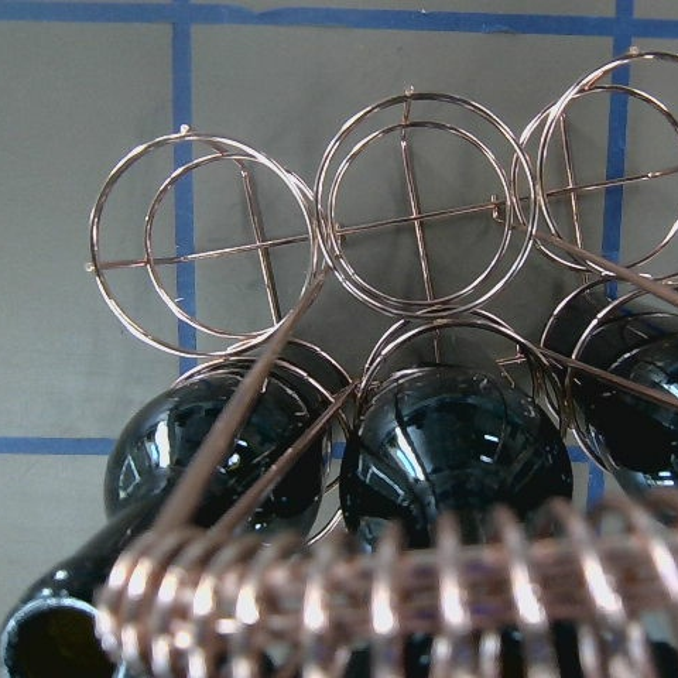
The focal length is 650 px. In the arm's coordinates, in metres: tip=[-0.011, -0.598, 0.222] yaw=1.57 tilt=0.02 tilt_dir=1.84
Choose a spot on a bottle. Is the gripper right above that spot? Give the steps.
Bottle: at (665, 352)
Where the gripper would land: (433, 406)
Error right in the image ≈ 0.074 m
Error up in the image ≈ 0.047 m
Image right, in the arm's axes = (cos(yaw), sin(yaw)) = (cos(1.57), sin(1.57)) = (0.001, 1.000)
Image up, in the arm's axes = (-sin(yaw), cos(yaw)) = (-1.000, 0.001)
Move = error right × image right + error up × image up = 0.074 × (0.001, 1.000) + 0.047 × (-1.000, 0.001) = (-0.047, 0.074) m
Goal = tip + move = (-0.011, -0.598) + (-0.047, 0.074) = (-0.058, -0.524) m
Distance to move = √((-0.047)² + 0.074²) = 0.088 m
Lined up (within 0.02 m)? 0.088 ≥ 0.02, so no
